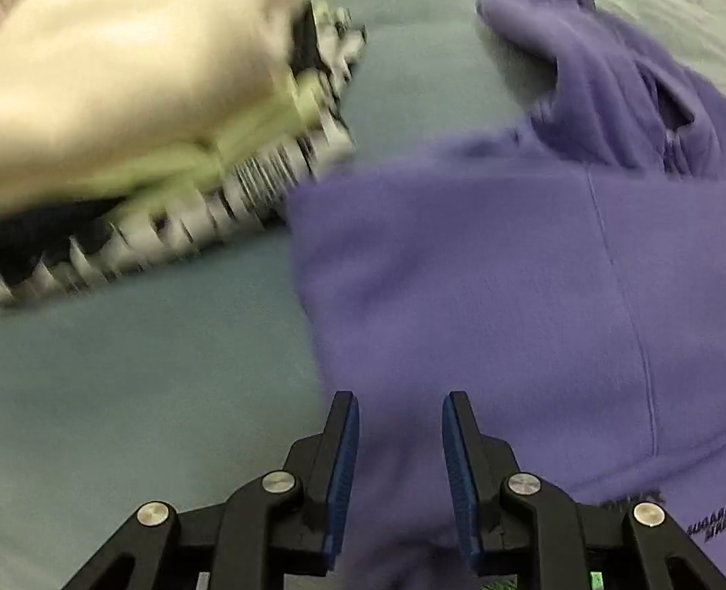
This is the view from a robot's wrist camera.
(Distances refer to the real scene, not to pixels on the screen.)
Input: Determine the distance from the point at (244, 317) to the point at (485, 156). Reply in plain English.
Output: They're about 6.5 inches apart.
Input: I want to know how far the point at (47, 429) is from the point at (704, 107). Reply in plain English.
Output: Approximately 20.8 inches.
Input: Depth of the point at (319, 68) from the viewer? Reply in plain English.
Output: Maybe 10.3 inches.
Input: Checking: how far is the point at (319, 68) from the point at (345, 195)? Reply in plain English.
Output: It's about 5.0 inches.
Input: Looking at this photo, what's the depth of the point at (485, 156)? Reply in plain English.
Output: Somewhere near 9.1 inches.
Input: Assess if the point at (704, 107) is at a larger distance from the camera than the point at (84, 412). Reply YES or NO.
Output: YES.
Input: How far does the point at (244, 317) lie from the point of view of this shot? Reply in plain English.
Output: The depth is 8.5 inches.
